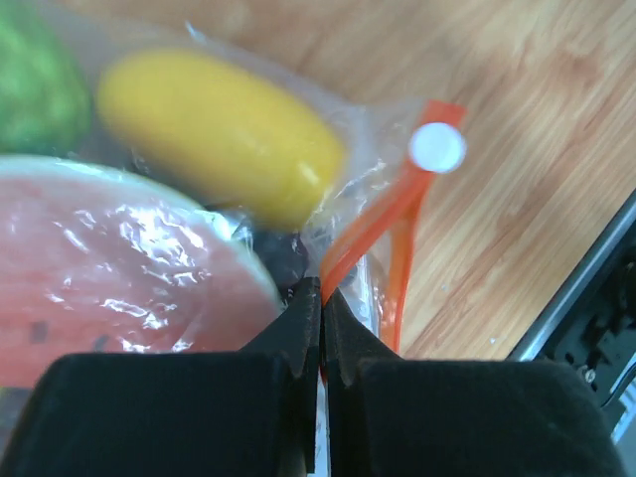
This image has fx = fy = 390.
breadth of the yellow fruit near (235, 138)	5.1cm
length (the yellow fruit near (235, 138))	9.5cm
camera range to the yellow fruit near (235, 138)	13.8cm
